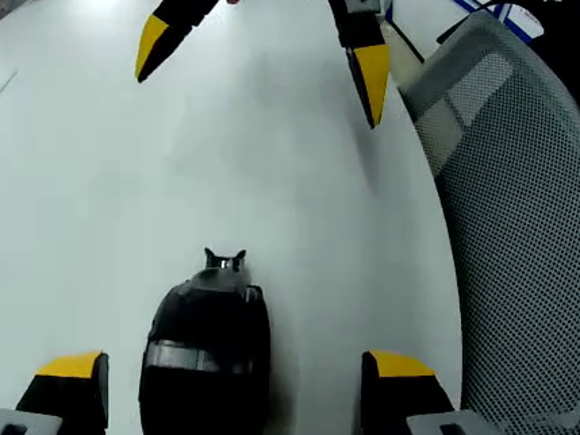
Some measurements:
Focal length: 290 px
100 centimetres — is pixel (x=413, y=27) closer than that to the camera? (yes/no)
No
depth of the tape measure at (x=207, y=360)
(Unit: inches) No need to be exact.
3
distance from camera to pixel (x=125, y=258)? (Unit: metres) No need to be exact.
0.18
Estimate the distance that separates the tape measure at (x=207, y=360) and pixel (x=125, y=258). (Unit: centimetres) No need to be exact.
14
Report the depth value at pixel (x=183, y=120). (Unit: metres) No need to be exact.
0.24
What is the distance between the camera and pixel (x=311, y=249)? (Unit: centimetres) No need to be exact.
21
